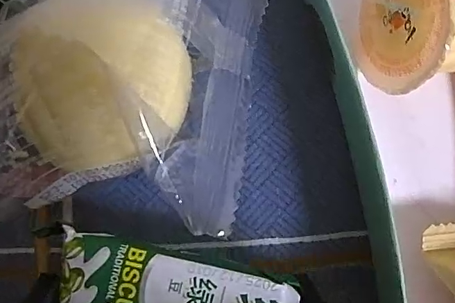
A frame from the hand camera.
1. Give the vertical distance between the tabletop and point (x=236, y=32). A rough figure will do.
26mm.
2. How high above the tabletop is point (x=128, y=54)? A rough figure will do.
36mm.
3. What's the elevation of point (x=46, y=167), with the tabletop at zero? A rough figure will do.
21mm.
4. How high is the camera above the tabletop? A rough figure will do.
131mm.
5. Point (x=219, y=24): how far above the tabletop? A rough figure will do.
29mm.
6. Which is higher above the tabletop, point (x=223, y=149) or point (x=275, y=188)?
Point (x=223, y=149).
